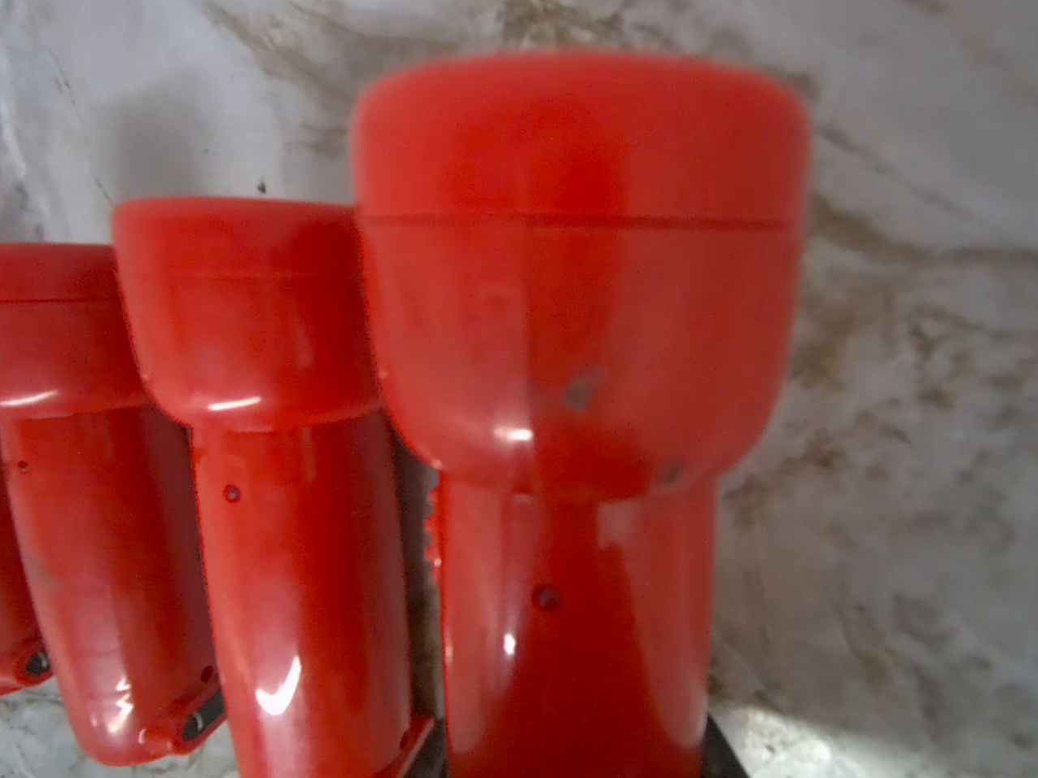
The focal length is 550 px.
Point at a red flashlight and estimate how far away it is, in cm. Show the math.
Position in the image: (24, 311)
Edges: (7, 244), (190, 751)
Size in the image = sqrt((190 - 7)^2 + (751 - 244)^2) = 539 px
Physical size: about 11.7 cm
Distance = focal length * physical size / size in the image = 550 * 11.7 / 539 = 11.9 cm
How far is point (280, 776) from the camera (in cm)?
10.9
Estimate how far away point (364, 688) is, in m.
0.110
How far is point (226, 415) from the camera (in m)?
0.088
